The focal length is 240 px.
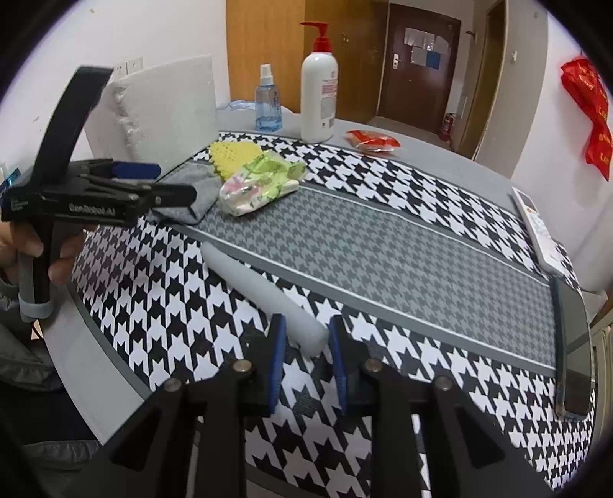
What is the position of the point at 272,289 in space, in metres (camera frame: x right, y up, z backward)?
(-0.021, -0.018, -0.140)

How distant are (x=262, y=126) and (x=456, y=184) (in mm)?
334

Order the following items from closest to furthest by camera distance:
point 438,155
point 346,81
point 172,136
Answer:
point 172,136 < point 438,155 < point 346,81

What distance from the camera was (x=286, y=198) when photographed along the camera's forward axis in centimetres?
22.9

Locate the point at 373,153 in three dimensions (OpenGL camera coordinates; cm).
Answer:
(9.8, 15.9, -31.3)

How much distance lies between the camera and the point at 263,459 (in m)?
0.09

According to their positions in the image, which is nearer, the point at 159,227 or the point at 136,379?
the point at 136,379

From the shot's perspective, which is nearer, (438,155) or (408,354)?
(408,354)

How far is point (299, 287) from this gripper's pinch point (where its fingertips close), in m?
0.04

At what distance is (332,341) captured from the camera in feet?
0.33

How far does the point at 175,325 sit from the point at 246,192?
0.404ft

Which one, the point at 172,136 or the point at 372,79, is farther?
the point at 372,79

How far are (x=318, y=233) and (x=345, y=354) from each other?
0.412 feet

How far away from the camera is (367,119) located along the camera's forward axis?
2.71 meters

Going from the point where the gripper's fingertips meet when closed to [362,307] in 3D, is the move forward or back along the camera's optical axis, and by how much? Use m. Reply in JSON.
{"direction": "forward", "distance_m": 0.023}

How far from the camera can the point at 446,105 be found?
243.0 centimetres

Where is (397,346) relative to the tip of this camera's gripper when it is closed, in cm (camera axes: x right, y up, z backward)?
(5.6, -1.8, -0.4)

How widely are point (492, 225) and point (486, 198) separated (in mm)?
70

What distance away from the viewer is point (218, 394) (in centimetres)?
6.1

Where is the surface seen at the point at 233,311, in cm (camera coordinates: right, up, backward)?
(-4.8, -3.4, -14.8)

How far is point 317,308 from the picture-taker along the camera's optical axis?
151mm

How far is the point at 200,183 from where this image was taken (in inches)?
8.74

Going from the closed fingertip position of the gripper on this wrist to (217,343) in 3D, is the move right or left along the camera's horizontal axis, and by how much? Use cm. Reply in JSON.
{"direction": "left", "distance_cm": 5.7}

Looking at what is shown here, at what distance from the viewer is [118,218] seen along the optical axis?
0.359 ft

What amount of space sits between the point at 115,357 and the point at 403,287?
0.22 metres

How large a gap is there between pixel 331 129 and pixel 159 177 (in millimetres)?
268

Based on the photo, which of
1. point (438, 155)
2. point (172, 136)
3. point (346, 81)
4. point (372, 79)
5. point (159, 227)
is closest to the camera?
point (159, 227)
